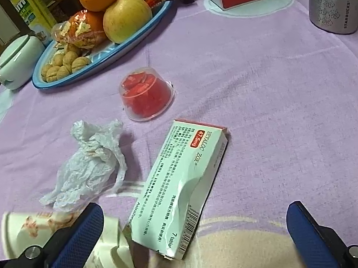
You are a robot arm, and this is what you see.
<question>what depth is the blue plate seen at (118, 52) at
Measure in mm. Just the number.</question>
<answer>285</answer>
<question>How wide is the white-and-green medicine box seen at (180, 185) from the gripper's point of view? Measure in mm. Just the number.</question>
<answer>47</answer>
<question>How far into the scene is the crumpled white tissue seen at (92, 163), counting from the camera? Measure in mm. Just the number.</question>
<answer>186</answer>
